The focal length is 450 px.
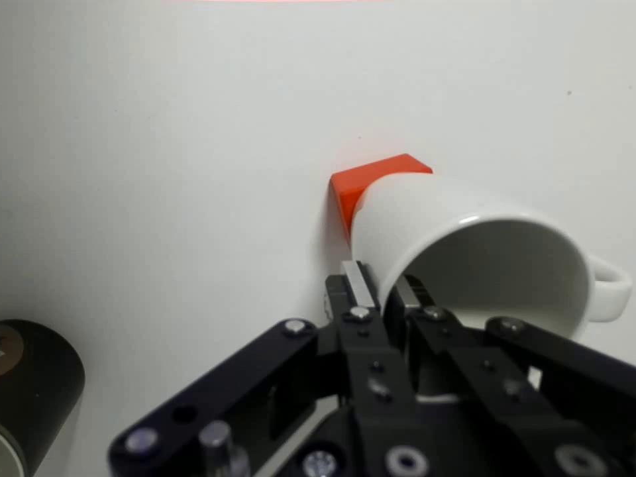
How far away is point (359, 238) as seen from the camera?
199mm

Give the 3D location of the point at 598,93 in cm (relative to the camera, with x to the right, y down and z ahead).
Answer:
(16.5, -8.6, 28.4)

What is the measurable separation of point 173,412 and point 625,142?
31.4 centimetres

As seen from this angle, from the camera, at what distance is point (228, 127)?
0.273 meters

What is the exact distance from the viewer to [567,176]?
0.301 m

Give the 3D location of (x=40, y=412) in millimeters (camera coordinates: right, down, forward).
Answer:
(-170, 107, 265)

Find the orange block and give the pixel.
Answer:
(369, 175)

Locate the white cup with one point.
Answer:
(464, 254)

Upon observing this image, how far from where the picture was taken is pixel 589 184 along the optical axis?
0.304 m

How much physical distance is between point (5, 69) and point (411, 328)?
0.888 ft

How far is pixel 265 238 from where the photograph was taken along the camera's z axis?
0.981 ft

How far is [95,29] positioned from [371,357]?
248 millimetres

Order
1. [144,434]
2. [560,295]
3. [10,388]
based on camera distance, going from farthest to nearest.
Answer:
[10,388], [560,295], [144,434]

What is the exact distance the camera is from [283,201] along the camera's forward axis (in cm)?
29.1

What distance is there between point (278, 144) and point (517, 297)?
158mm

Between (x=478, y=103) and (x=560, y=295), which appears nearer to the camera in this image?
(x=560, y=295)

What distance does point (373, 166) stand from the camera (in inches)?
10.82

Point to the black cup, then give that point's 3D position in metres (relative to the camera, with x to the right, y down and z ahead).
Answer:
(0, 377), at (-0.188, 0.082, 0.254)

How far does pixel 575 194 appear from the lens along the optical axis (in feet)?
1.001

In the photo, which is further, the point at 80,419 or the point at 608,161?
the point at 80,419
